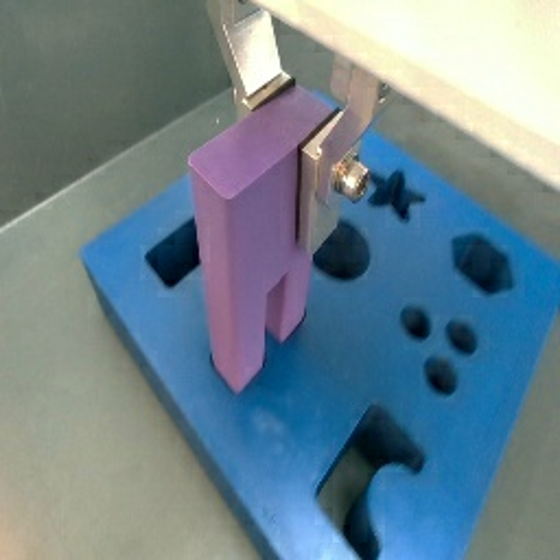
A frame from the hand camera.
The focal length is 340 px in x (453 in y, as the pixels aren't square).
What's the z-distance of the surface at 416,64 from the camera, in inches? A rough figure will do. 3 in.
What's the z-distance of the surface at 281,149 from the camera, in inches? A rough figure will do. 5 in.
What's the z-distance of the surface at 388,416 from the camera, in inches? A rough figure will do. 7 in.
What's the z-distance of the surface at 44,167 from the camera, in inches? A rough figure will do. 12 in.
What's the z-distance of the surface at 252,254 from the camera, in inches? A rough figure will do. 5 in.
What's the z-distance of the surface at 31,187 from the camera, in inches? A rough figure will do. 11 in.
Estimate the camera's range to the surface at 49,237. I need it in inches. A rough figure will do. 11 in.
